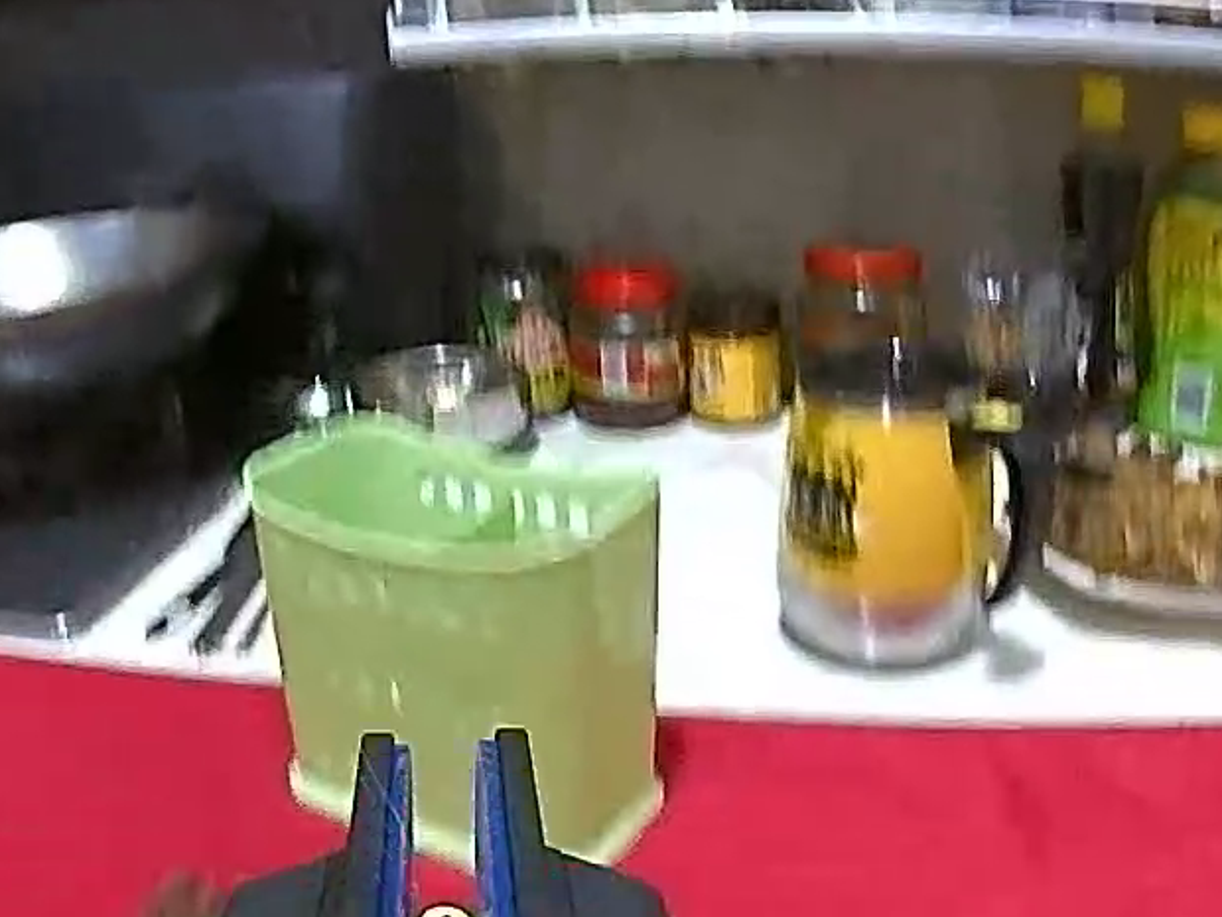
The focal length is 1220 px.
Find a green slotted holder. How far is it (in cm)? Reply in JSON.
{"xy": [464, 630], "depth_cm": 39.4}
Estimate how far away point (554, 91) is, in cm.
86.1
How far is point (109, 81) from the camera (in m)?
0.936
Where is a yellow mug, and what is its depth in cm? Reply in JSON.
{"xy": [897, 511], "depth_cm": 49.8}
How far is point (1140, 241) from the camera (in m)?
0.741
